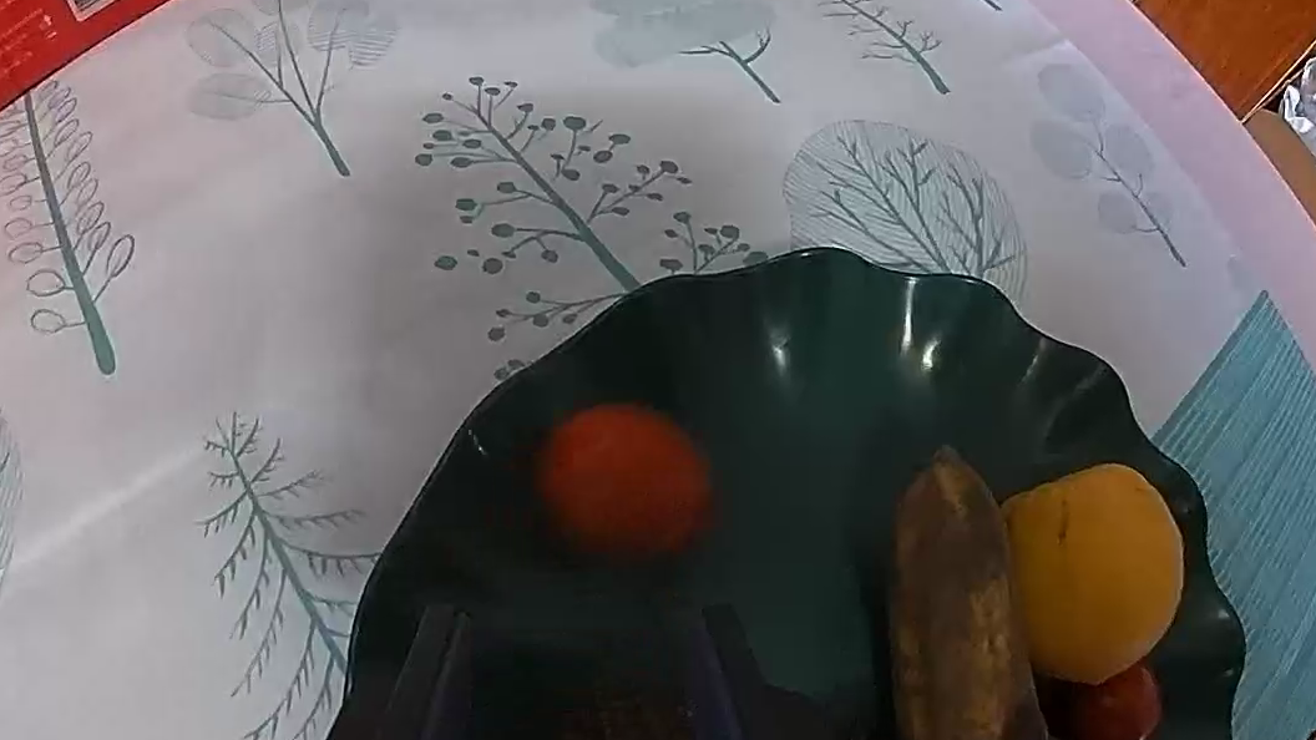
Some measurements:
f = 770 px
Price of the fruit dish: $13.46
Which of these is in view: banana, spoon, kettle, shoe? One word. Banana
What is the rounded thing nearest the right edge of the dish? A yellow-orange fruit
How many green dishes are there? Just one
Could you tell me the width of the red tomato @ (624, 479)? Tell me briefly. About 37 mm, judging by the image.
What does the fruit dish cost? $13.46
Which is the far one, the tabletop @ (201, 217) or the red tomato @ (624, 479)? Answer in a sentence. The tabletop is farther.
